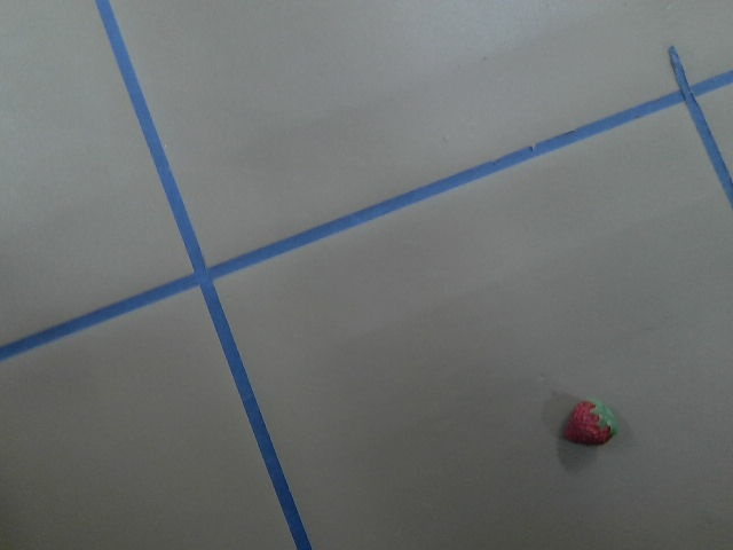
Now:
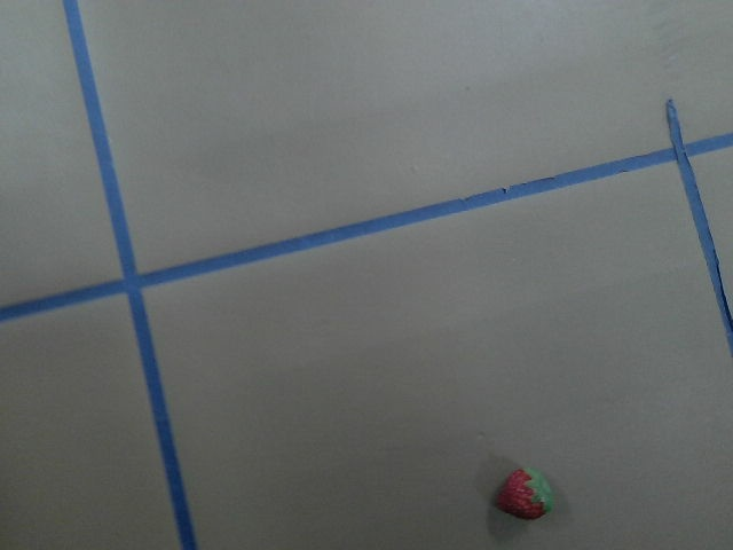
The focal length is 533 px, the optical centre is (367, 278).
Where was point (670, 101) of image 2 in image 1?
[672, 48]
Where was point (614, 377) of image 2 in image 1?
[655, 307]
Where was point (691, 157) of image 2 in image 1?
[697, 97]
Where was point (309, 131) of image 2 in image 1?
[346, 116]
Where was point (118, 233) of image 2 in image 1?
[184, 232]
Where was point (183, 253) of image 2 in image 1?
[246, 243]
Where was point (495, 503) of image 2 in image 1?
[564, 435]
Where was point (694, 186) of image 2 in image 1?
[704, 122]
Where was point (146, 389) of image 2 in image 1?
[229, 371]
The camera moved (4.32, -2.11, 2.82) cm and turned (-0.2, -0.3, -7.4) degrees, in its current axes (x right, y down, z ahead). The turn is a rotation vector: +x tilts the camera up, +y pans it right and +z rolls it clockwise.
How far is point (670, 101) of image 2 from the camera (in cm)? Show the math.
Match in image 1: (672, 48)
Lens distortion: small
With the camera's turn undone = (672, 48) rotated by (0.2, 0.3, 7.4) degrees = (704, 87)
Disparity in x = 704 − 670 = 34 px
Pixels from centre = 704 − 367 = 337 px
Depth = (focal length × move right − pixels from centre × move ahead) / disparity = (533 × 4.32 − 337 × 2.82) / 34 = (2302.56 − 950.34) / 34 = 1352.22 / 34 = 39.8 cm
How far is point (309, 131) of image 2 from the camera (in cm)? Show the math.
Match in image 1: (346, 116)
Lens distortion: small
With the camera's turn undone = (346, 116) rotated by (0.2, 0.3, 7.4) degrees = (370, 113)
Disparity in x = 370 − 309 = 61 px
Pixels from centre = 370 − 367 = 3 px
Depth = (focal length × move right − pixels from centre × move ahead) / disparity = (533 × 4.32 − 3 × 2.82) / 61 = (2302.56 − 8.46) / 61 = 2294.1 / 61 = 37.6 cm
